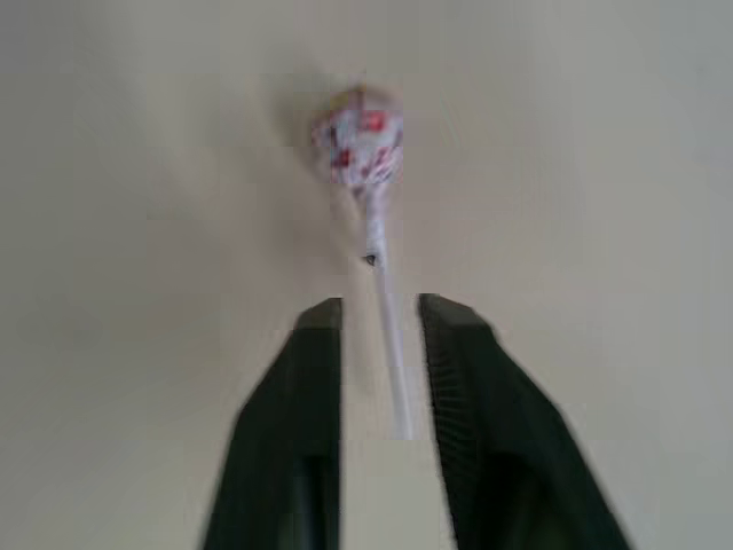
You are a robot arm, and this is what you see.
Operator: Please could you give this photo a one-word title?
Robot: Lollipop
Operator: For this image, is the camera closer to the spot at <337, 356> or not, when compared with the white-wrapped lollipop at <357, 136>? (Y/N)
Robot: Y.
Operator: Distance of the spot at <457, 351> from camera < 7 in? (Y/N)
Robot: Y.
Operator: what is distance of the spot at <301, 343> to the camera
Use inches. Roughly is fine.
Robot: 3
Operator: how far is it the spot at <335, 249> to the spot at <457, 351>
Use inches. Roughly is fine.
Robot: 2
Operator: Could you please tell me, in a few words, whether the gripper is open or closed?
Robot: It is open
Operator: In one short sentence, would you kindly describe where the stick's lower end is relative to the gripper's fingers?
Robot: The lower end of the stick is between the two dark gripper fingers.
